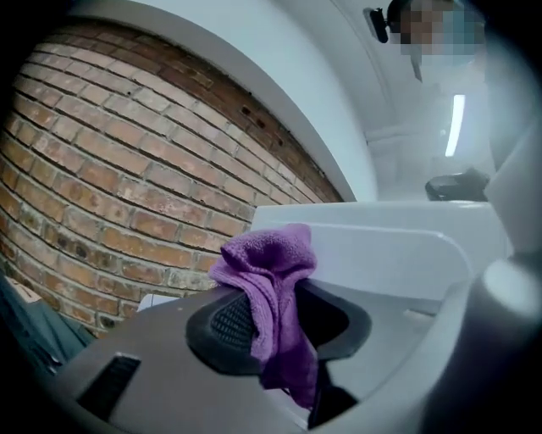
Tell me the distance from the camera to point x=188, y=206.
The picture puts point x=188, y=206 at a depth of 29.4 cm.

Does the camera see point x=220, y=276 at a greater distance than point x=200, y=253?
no

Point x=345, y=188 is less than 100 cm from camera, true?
yes

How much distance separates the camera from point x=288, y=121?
In camera coordinates, point x=288, y=121 has a depth of 45.4 cm.

